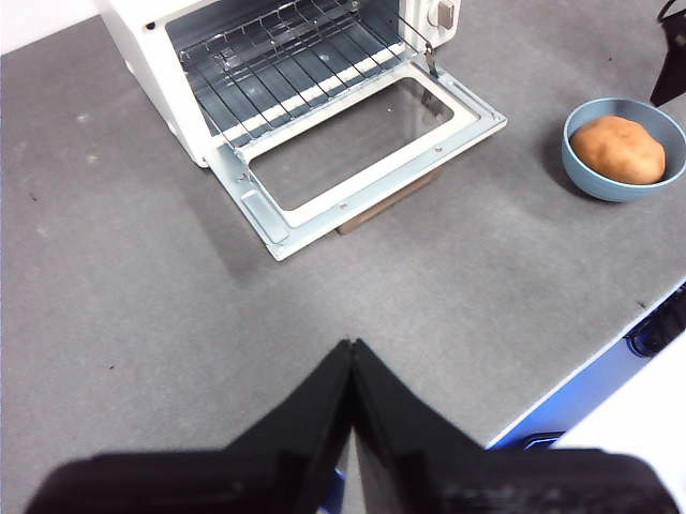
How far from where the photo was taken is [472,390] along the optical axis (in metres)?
0.429

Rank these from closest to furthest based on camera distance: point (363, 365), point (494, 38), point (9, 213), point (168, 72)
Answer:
point (363, 365)
point (168, 72)
point (9, 213)
point (494, 38)

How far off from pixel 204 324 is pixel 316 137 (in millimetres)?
258

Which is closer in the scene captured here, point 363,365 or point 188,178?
point 363,365

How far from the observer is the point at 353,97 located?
55.9cm

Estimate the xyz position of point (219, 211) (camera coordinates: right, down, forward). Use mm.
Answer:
(-146, -51, 538)

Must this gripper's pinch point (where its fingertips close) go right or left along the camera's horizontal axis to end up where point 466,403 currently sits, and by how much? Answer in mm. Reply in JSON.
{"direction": "right", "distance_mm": 99}

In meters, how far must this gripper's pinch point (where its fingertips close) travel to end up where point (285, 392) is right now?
0.332

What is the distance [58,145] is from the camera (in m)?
0.596

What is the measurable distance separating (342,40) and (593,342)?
464 mm

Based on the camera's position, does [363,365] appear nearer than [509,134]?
Yes

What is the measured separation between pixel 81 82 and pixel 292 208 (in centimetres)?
35.8

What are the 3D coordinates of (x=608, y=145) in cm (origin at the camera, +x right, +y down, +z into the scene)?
(25.7, -11.3, 49.0)

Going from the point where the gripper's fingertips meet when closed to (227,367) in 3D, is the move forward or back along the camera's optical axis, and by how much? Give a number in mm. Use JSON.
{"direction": "forward", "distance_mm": 327}

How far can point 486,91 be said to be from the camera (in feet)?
1.992

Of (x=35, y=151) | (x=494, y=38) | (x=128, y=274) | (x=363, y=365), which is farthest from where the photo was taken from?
(x=494, y=38)

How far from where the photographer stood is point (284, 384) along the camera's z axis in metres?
0.440

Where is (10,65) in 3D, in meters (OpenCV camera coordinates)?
(-0.472, -0.267, 0.672)

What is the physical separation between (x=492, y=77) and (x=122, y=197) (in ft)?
1.541

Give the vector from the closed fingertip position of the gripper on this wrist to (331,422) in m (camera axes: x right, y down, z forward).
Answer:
(-0.005, 0.001, -0.033)

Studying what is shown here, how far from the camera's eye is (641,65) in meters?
0.615

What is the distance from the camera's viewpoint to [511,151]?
559 mm

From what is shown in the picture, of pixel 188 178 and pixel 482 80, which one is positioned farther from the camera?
pixel 482 80

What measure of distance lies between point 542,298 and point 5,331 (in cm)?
52.3

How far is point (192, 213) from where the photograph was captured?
1.764ft

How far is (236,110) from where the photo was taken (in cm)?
56.8

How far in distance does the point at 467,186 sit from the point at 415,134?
9.5 centimetres
